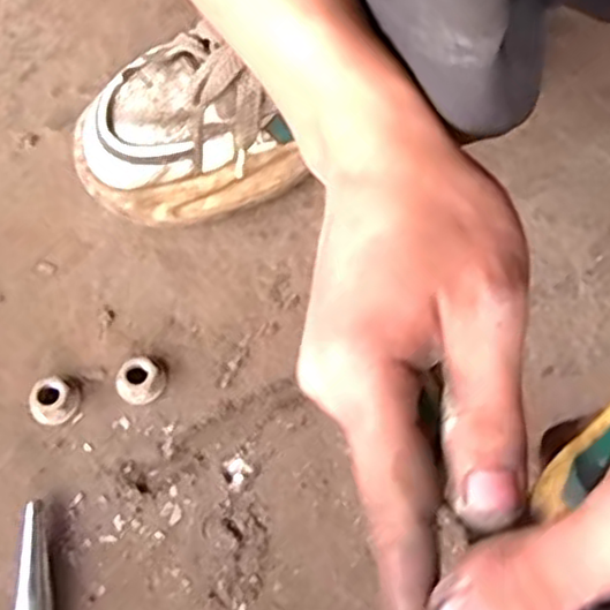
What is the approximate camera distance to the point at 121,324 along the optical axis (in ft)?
1.384

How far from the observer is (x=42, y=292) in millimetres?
432

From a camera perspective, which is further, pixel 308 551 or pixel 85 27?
pixel 85 27

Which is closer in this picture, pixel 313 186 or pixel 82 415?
pixel 82 415

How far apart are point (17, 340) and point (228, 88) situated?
176 millimetres

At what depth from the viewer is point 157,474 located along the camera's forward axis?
39.0 centimetres

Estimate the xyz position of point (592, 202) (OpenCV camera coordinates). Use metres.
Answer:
(0.167, -0.060, 0.449)

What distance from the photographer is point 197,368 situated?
411 millimetres

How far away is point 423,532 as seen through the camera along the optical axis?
8.15 inches

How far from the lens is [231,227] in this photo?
0.446 m

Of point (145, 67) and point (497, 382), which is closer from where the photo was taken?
point (497, 382)

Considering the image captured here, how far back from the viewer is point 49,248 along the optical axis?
443 millimetres

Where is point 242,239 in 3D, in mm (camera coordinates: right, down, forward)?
(-36, -38, 444)

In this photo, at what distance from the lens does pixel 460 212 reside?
8.82 inches

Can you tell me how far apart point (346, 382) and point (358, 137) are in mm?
79

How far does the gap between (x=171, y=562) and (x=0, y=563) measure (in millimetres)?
80

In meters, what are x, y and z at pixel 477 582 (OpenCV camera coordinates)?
(0.043, 0.069, 0.197)

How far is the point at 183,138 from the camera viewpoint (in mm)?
402

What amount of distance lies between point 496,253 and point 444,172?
1.20 inches

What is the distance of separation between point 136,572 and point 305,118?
0.231 meters

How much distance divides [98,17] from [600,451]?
440mm

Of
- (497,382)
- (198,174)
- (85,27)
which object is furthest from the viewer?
(85,27)

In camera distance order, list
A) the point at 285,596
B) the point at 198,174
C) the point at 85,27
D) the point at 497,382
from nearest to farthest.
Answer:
1. the point at 497,382
2. the point at 285,596
3. the point at 198,174
4. the point at 85,27
